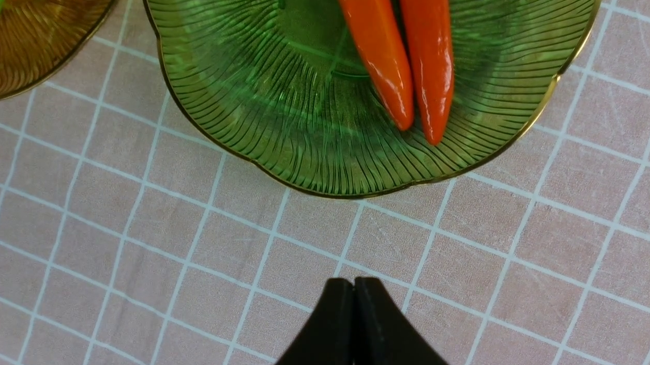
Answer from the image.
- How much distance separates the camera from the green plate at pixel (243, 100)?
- 29.7 cm from the camera.
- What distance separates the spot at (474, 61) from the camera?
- About 28.3 cm from the camera.
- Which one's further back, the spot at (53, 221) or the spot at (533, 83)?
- The spot at (53, 221), by depth.
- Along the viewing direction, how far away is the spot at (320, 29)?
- About 30.1 cm from the camera.
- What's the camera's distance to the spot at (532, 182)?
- Its depth is about 28.5 cm.
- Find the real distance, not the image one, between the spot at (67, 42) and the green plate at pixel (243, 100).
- The distance is about 12.8 cm.
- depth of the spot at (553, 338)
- Approximately 29.0 cm.
